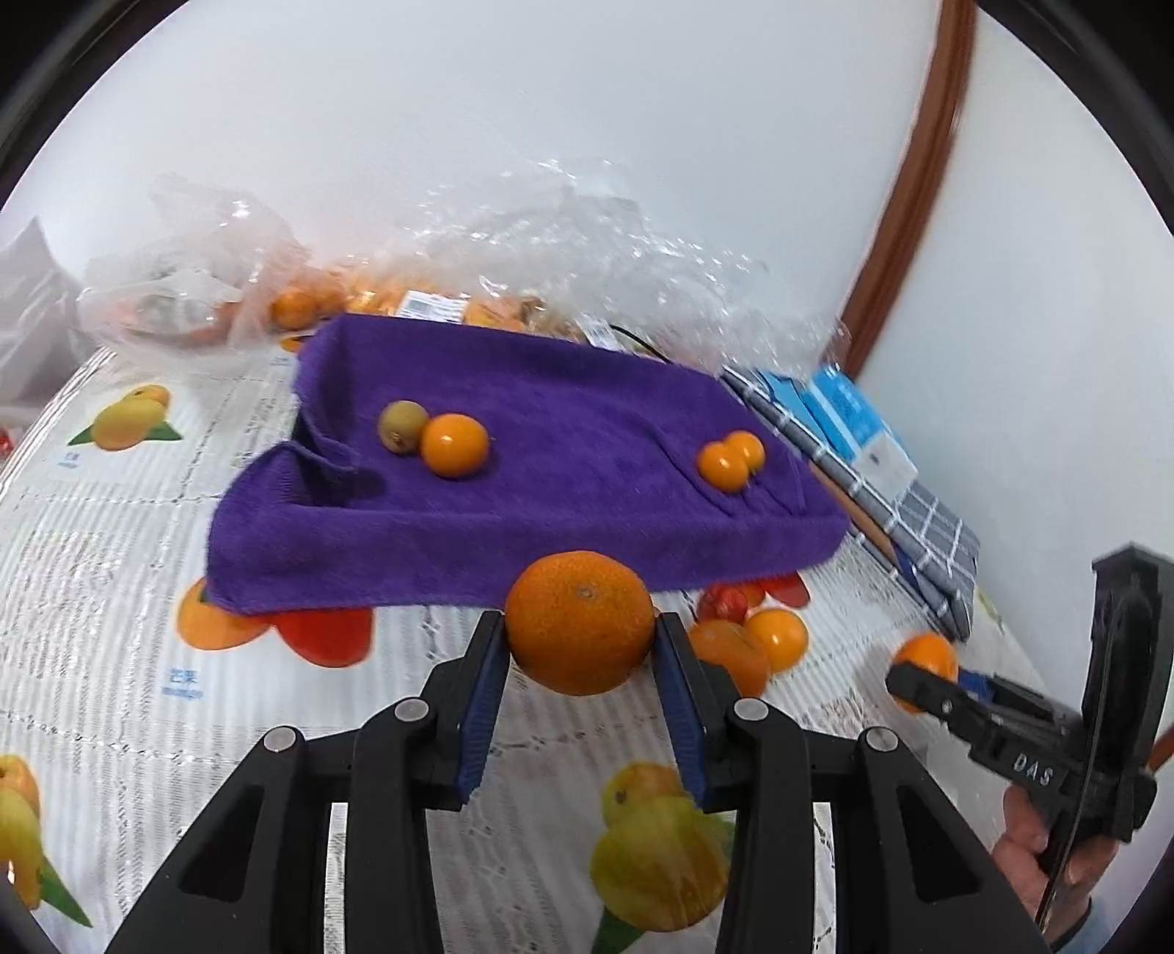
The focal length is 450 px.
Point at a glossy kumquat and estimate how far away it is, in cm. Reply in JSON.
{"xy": [456, 445], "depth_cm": 20.7}
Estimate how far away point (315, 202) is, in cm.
30.9
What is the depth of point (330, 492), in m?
0.168
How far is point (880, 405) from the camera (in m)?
0.618
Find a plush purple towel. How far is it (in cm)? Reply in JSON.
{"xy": [558, 478], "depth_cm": 25.1}
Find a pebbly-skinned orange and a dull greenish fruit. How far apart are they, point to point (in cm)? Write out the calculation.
Pebbly-skinned orange: pixel (580, 621), depth: about 10.8 cm
Dull greenish fruit: pixel (402, 426), depth: about 20.7 cm
Gap across the image: about 11.0 cm
Depth gap = 20.7 - 10.8 = 9.9 cm
Total distance = sqrt(gap across the image^2 + depth gap^2) = sqrt(11.0^2 + 9.9^2) = 14.8 cm
